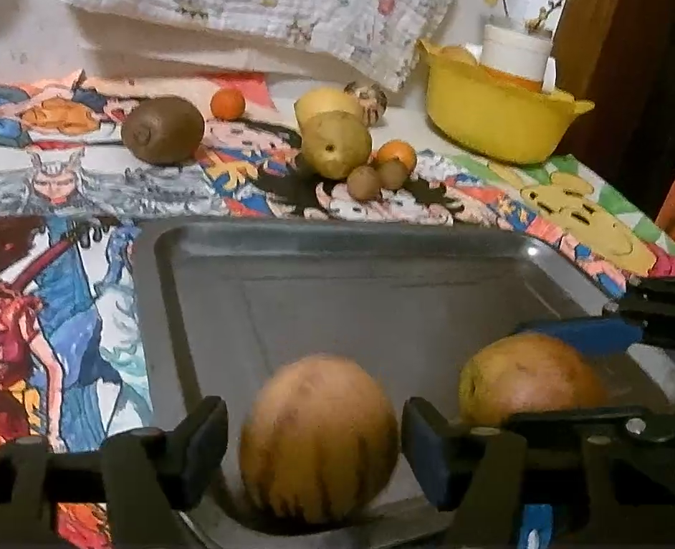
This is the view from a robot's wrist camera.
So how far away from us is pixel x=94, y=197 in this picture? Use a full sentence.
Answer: Pixel x=94, y=197 sits 30.6cm from the camera.
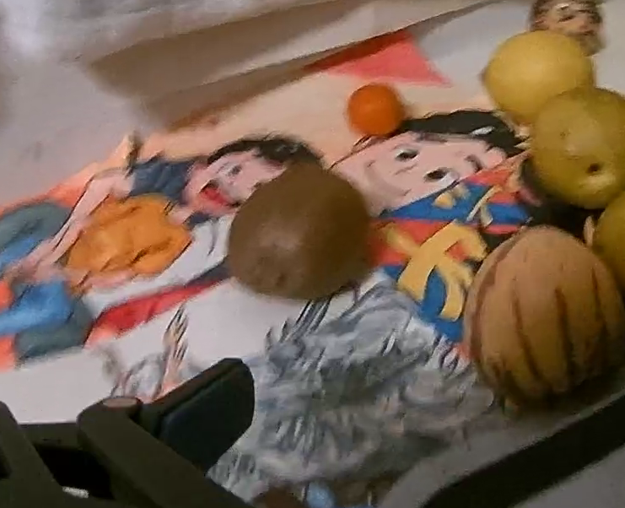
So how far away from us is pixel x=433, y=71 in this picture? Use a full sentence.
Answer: Pixel x=433, y=71 sits 40.7cm from the camera.
